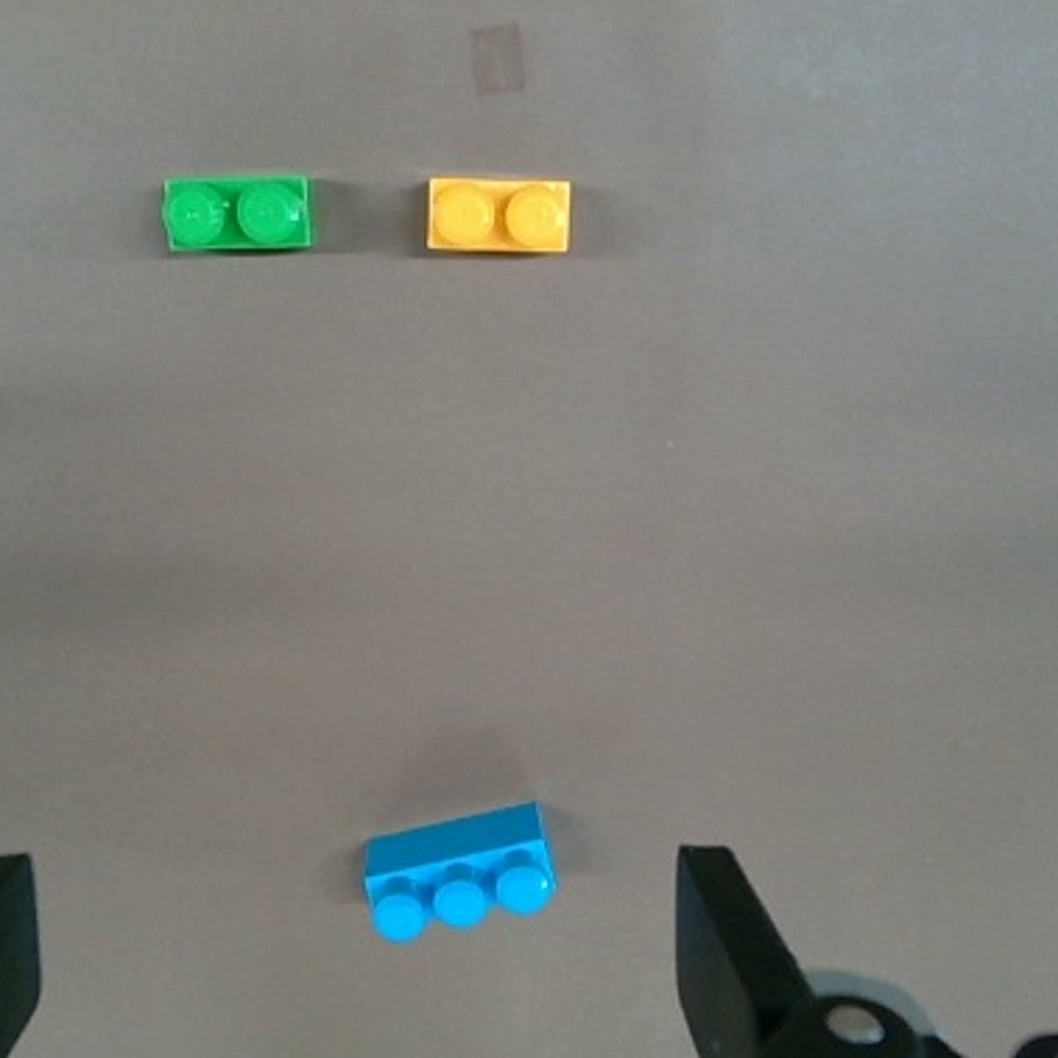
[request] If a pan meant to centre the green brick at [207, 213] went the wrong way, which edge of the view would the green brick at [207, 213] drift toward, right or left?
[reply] Left
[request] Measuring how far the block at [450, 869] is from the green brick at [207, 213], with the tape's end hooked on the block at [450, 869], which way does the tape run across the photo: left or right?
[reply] Left
